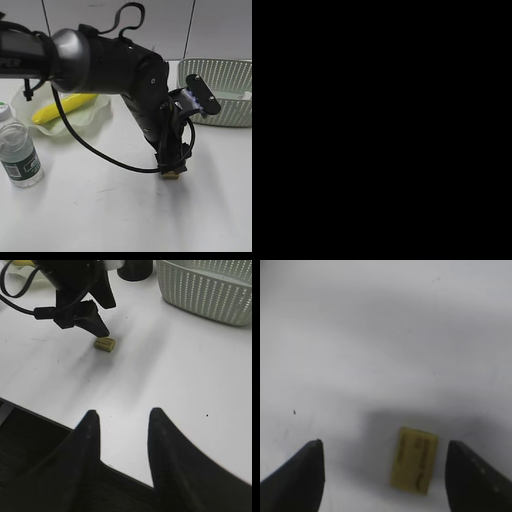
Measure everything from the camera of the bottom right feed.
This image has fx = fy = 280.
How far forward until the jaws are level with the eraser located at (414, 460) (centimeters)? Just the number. 3.0
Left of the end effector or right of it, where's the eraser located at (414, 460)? right
